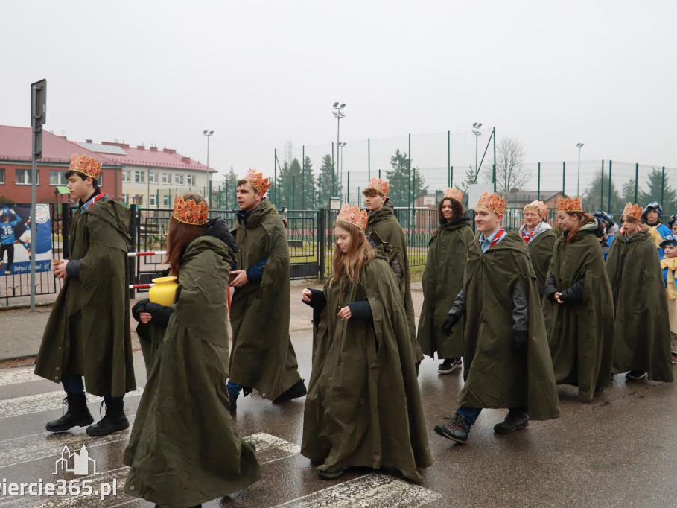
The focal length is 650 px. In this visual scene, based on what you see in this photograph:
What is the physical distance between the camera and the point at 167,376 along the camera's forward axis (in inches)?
142

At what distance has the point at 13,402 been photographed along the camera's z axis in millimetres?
6101

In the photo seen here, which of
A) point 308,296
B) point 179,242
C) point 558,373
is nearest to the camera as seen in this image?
point 179,242

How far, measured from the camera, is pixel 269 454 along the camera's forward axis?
16.2ft

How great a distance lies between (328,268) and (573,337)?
330 inches

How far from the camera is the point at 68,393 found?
17.3ft

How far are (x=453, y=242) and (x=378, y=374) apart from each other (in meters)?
3.62

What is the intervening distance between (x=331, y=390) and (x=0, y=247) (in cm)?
829

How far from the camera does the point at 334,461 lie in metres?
4.41

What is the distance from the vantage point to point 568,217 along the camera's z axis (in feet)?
22.1

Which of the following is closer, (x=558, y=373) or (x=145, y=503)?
(x=145, y=503)

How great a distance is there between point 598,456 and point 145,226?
9511 millimetres

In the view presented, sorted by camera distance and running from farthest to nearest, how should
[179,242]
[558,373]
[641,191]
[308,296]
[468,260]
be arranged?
1. [641,191]
2. [558,373]
3. [468,260]
4. [308,296]
5. [179,242]

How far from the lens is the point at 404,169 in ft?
85.2

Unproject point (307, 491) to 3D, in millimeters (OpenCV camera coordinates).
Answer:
(-200, 1560, 4257)

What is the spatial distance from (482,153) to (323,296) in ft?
66.2

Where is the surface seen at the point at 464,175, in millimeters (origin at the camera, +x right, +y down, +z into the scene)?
(4722, -2948, 24400)

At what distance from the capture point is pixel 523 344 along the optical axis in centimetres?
519

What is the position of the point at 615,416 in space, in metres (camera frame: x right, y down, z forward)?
(2.67, 1.56, 6.27)

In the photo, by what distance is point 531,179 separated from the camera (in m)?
24.4

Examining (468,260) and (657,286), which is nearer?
(468,260)

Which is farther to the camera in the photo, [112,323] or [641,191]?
[641,191]

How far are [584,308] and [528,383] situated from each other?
1.87 metres
